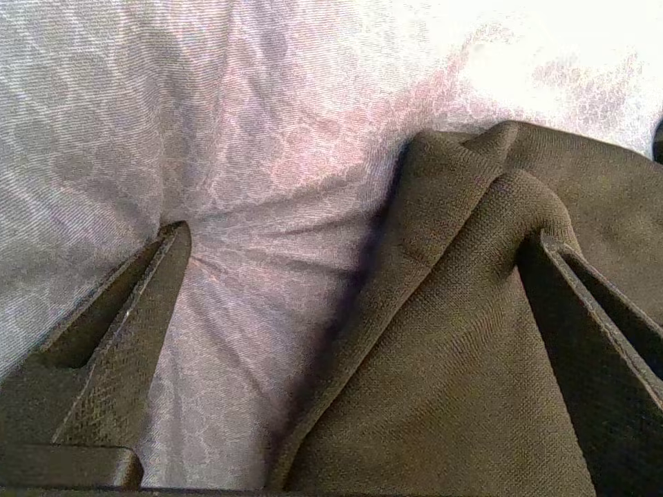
Which lies at the greater depth: point column 376, row 351 or point column 593, row 363?
Point column 376, row 351.
What distance separates point column 268, row 269 from the camera?
Approximately 13 centimeters.
Given 3.4 centimeters, is point column 137, row 309 nearer the camera than that?
No.
quick q: point column 67, row 389 under 10 centimeters from the cam?
Yes.
Tell me the distance from the viewpoint to point column 65, row 473.
Approximately 5 centimeters.
Distance, point column 621, row 401 to point column 67, row 389?
Approximately 8 centimeters.
If you measured straight from point column 593, row 363 to point column 65, row 473 with a ruler, what would you get?
Approximately 8 centimeters.
